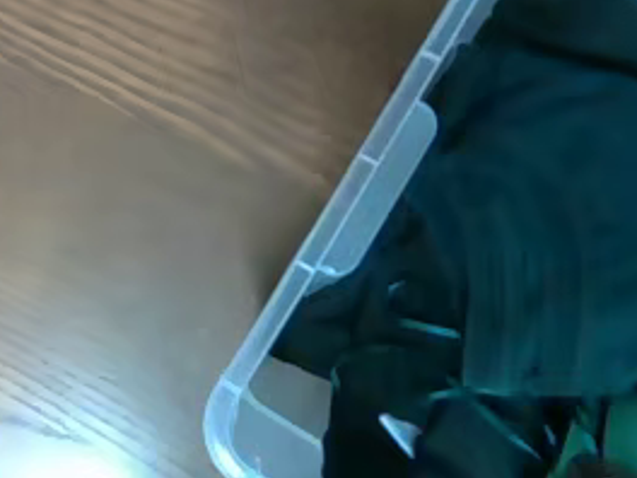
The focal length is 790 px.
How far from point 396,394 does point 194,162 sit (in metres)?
0.17

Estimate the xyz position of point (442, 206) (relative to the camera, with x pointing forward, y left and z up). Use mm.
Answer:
(367, -53, 15)

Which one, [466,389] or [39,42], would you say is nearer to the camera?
[466,389]

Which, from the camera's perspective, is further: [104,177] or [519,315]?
[104,177]

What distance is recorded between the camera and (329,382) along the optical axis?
0.45m

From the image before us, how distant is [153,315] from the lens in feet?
1.45

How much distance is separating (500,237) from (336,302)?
0.276ft

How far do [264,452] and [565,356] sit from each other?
6.87 inches

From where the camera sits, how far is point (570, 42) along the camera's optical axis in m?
0.37

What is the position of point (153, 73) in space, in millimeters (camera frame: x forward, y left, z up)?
(450, 97, 97)

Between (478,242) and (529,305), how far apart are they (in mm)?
35

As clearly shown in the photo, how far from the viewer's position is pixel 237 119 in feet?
1.50

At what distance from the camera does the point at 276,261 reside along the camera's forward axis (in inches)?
17.90

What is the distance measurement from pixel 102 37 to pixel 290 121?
122 mm

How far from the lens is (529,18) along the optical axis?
0.37 meters

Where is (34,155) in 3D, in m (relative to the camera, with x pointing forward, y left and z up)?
(0.436, 0.165, 0.049)

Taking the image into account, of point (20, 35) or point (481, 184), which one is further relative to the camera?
point (20, 35)

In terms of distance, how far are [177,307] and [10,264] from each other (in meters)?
0.10

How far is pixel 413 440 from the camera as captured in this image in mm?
378

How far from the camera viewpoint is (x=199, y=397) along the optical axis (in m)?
0.44

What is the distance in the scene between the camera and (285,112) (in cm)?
46.1
